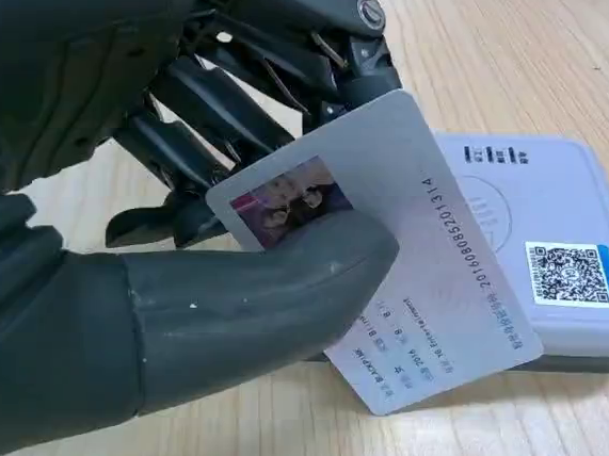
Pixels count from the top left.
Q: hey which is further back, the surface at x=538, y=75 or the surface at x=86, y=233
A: The surface at x=538, y=75 lies farther out.
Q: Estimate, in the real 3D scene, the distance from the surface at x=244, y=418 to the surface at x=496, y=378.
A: approx 7.5 cm
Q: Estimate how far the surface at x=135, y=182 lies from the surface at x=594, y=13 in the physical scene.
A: That's roughly 27.1 cm.
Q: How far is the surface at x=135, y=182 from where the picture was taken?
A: Looks like 20.1 cm.
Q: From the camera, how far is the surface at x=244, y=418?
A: The camera is 13.4 cm from the surface at x=244, y=418.
